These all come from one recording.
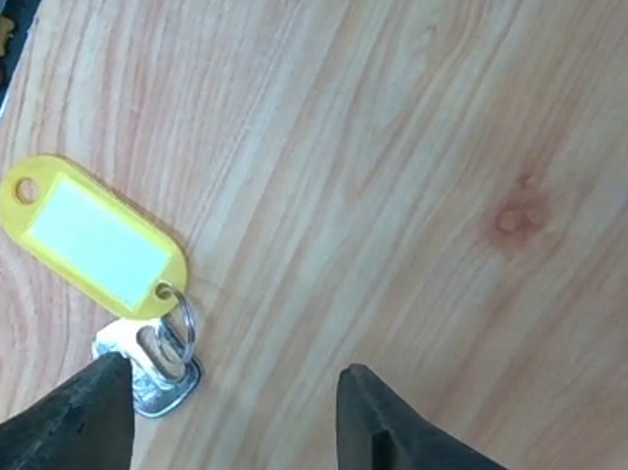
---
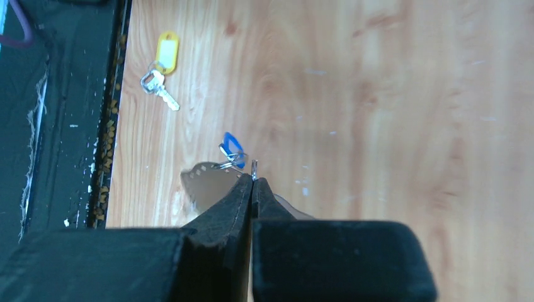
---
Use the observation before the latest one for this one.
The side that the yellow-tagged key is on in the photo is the left.
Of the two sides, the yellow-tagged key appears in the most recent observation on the left.
